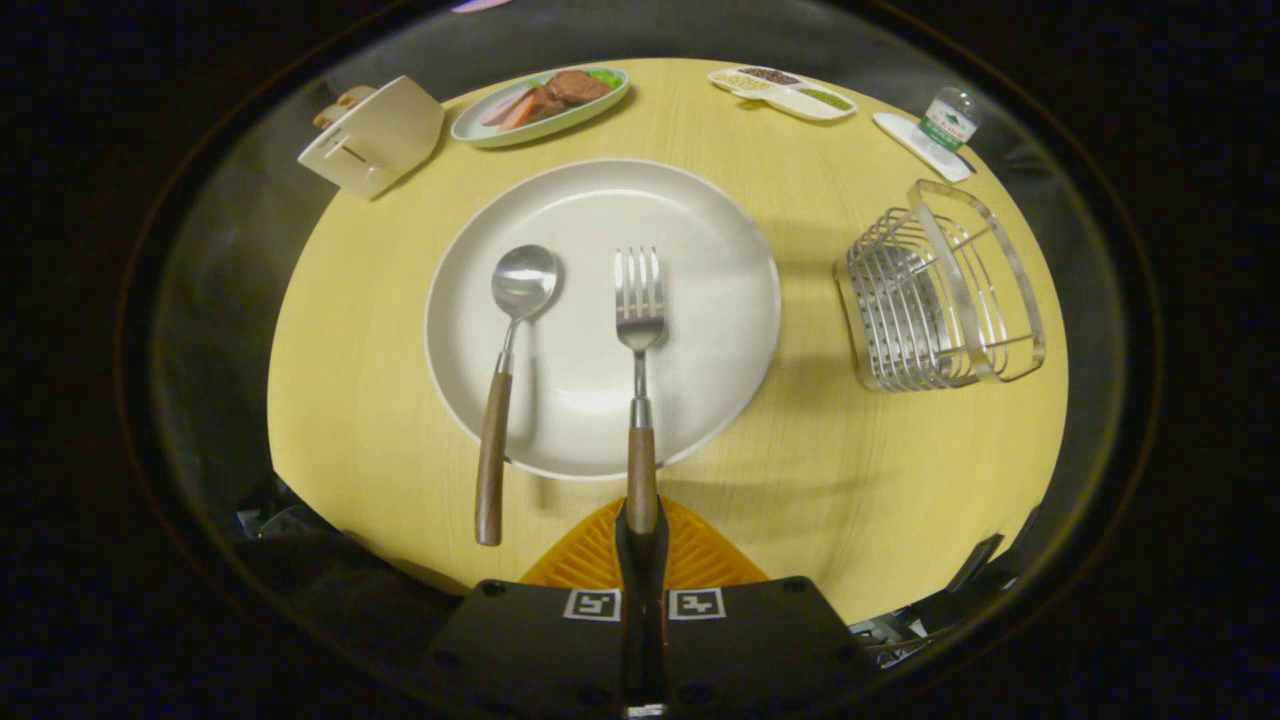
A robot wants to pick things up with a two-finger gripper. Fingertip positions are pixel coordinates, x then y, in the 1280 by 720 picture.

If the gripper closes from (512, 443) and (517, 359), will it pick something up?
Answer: No

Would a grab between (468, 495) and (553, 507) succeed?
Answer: No

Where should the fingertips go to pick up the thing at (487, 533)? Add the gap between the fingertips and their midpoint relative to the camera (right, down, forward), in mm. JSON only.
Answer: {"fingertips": [[484, 387], [550, 369]], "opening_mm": 45, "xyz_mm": [-75, 3, 175]}

